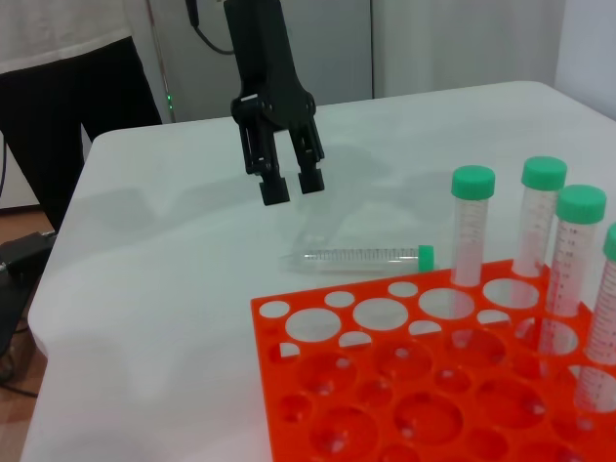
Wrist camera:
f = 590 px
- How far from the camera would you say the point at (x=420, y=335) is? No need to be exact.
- About 0.30 meters
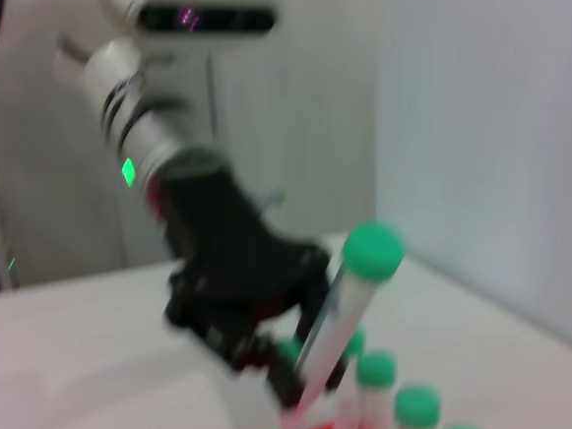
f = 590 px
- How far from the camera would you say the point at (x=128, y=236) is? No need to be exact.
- About 2.15 meters
